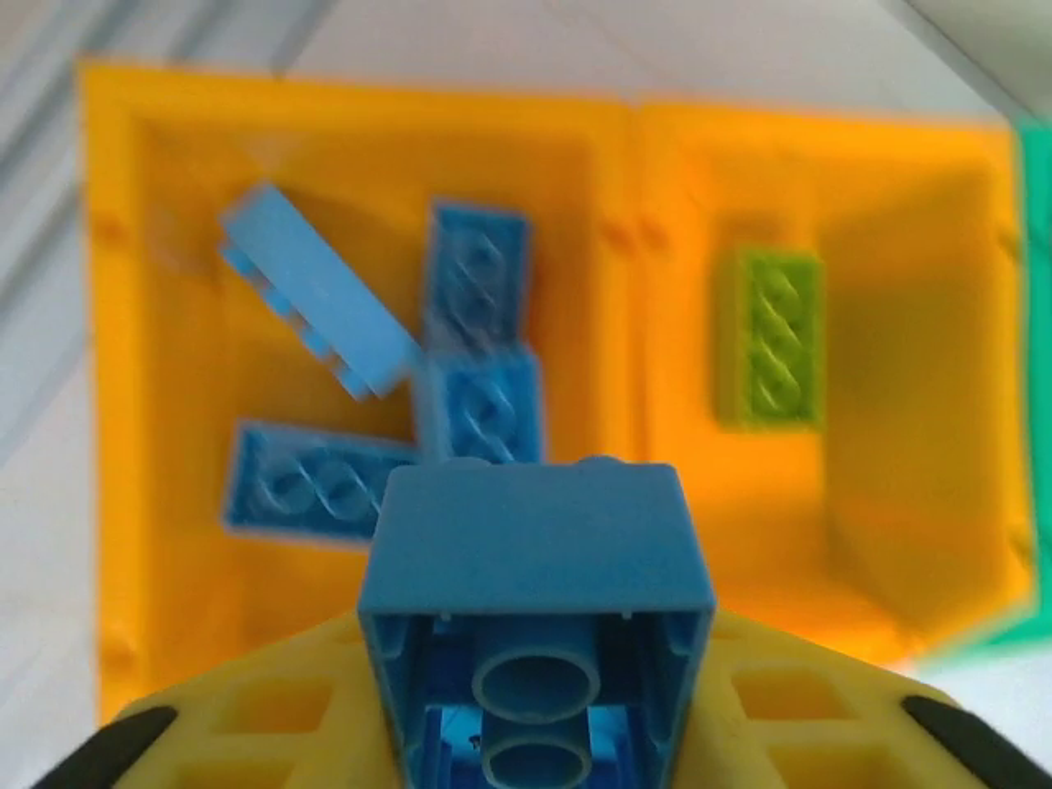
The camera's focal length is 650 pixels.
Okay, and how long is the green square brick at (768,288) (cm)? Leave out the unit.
6.2
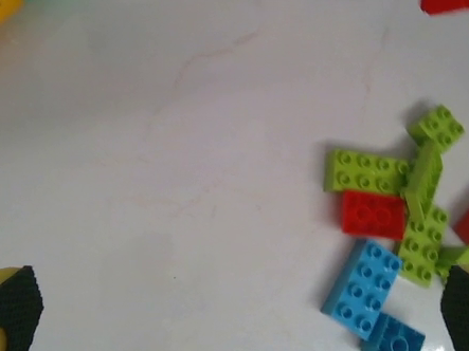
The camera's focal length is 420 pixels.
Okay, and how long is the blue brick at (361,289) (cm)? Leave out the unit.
6.2
